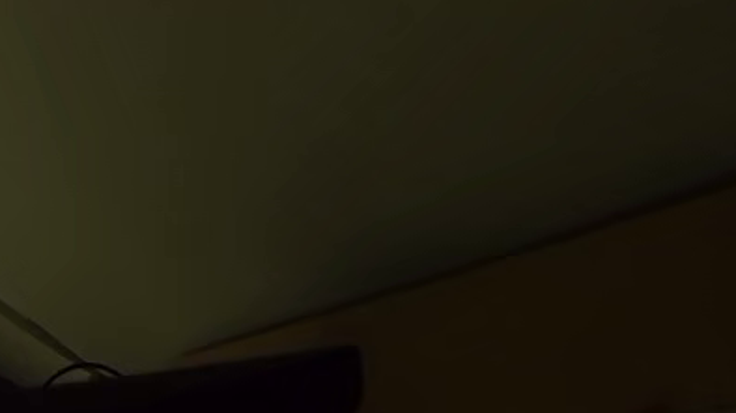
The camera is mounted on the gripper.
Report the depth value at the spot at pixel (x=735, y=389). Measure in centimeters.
34.6
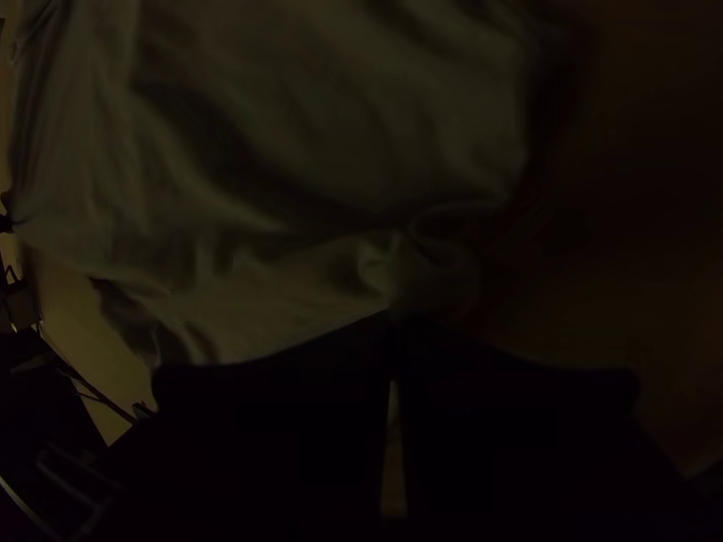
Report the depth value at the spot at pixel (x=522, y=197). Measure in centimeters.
11.4
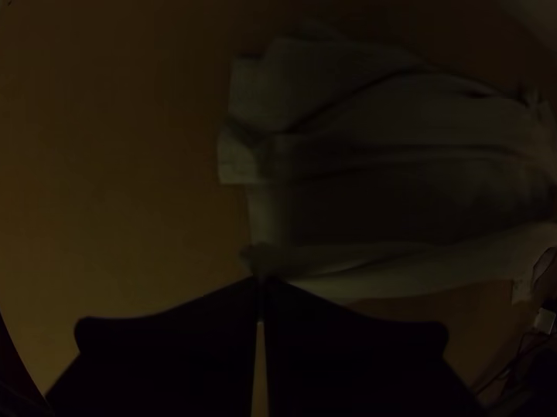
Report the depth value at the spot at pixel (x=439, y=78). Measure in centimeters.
19.7
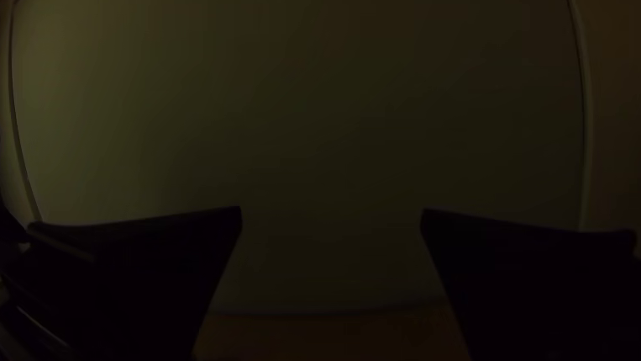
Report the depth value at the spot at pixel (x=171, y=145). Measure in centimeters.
53.2
